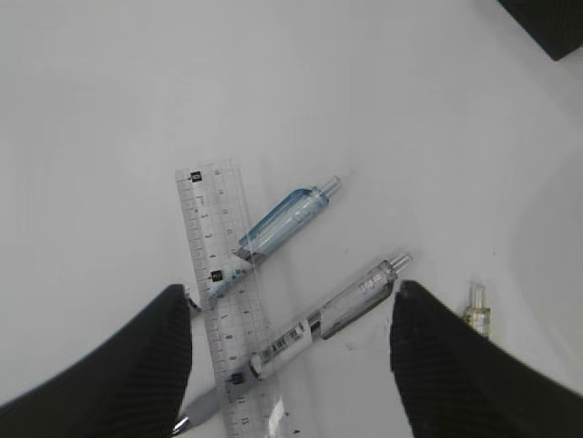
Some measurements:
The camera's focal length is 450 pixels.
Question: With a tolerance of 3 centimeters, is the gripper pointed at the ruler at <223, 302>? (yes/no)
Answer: No

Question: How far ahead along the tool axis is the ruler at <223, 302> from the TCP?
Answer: 8.5 centimeters

